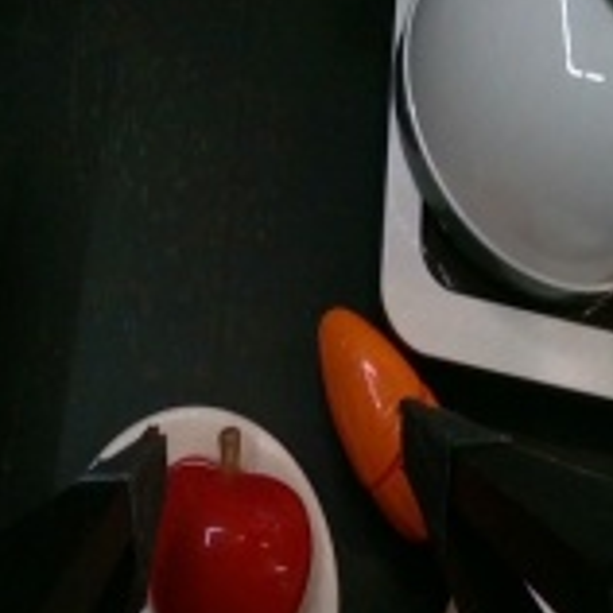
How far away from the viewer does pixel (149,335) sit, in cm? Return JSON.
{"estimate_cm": 23.1}

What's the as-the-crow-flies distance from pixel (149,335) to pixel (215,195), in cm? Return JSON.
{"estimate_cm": 5.3}

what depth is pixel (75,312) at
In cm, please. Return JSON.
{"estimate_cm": 22.8}

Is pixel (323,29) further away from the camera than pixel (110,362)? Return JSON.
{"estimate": true}

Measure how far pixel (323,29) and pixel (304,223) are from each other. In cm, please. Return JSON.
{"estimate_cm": 7.6}

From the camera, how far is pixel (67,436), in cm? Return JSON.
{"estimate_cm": 21.5}

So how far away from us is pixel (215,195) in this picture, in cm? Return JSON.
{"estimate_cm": 25.2}

